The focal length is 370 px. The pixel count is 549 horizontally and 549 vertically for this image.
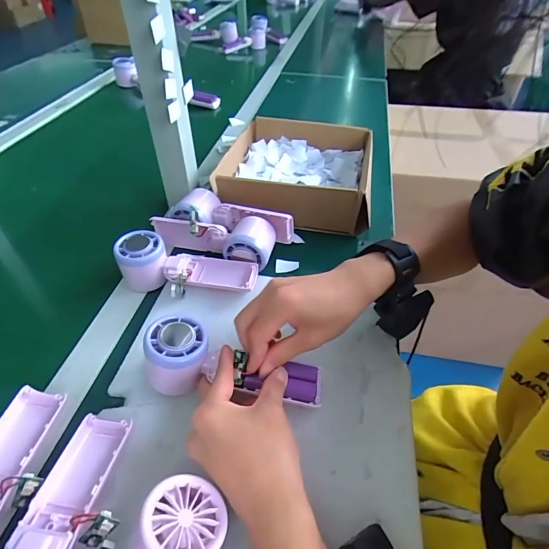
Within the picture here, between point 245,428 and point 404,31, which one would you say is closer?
point 245,428

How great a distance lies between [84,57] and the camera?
1.14 m

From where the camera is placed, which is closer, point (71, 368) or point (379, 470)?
point (379, 470)

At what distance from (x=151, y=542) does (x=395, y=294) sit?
27.8 cm

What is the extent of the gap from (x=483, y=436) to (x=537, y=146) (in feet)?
2.87

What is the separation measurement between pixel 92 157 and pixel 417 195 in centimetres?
92.1

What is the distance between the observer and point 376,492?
0.29 m

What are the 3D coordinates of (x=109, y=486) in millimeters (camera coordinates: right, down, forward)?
(-129, 166, 291)

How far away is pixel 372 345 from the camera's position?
1.288 feet

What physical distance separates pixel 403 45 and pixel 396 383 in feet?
5.76

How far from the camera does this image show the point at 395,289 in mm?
366

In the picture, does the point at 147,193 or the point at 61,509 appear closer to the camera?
the point at 61,509

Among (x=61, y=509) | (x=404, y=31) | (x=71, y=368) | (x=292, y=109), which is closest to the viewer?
(x=61, y=509)

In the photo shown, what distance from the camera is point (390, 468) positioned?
0.30m

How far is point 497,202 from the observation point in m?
0.35

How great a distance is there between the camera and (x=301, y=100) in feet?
3.52

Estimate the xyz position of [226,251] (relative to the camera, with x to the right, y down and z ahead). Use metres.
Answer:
(-0.060, -0.028, 0.459)

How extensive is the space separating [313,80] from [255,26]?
394 millimetres

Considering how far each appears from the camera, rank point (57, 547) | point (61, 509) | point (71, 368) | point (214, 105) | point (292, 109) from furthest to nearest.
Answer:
point (292, 109) > point (214, 105) > point (71, 368) > point (61, 509) > point (57, 547)

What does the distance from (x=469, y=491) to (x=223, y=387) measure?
281mm

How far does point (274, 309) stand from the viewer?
310mm

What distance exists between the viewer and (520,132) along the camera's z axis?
97.2cm

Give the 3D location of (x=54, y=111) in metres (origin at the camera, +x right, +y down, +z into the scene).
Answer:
(-0.491, -0.364, 0.829)
